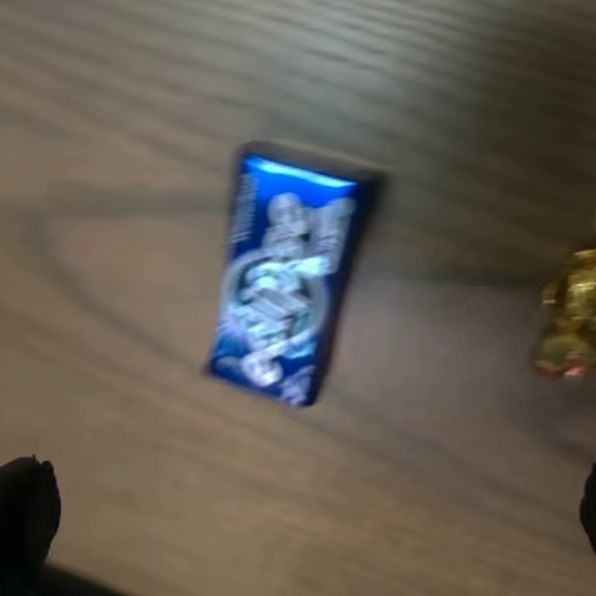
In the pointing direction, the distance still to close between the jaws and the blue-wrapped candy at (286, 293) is 8 centimetres.
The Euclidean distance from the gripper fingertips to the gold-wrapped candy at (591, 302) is 10 centimetres.
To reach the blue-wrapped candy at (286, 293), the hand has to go left.
